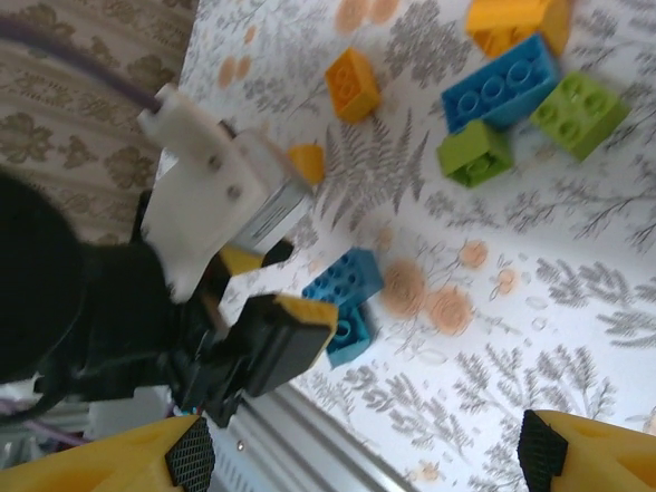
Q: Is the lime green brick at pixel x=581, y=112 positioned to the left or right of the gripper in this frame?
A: right
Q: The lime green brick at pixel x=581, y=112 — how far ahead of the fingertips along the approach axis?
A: about 15.5 cm
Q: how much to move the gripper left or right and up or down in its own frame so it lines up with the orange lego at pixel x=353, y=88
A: 0.4 cm left / 5.5 cm up
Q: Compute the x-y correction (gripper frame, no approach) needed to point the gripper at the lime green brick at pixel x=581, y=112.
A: 10.9 cm right / 5.1 cm up
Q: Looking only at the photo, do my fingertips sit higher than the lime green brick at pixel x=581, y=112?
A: no
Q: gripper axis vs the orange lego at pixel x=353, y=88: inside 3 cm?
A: no
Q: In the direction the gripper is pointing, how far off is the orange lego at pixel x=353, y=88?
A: about 28.7 cm
